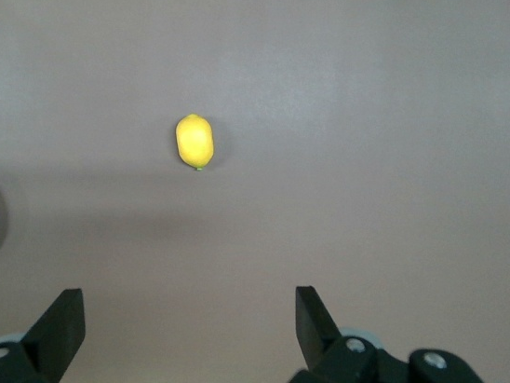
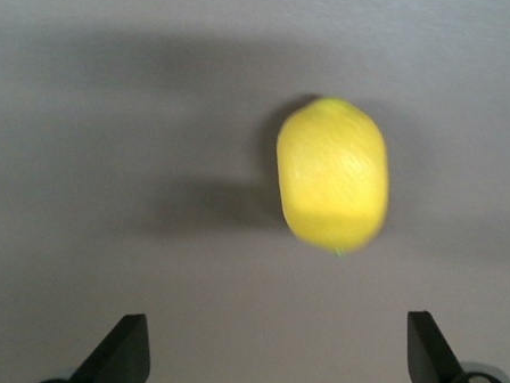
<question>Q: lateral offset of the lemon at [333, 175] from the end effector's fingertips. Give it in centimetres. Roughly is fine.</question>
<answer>right by 2 cm</answer>
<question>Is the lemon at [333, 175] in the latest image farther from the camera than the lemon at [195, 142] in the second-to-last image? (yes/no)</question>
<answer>no</answer>
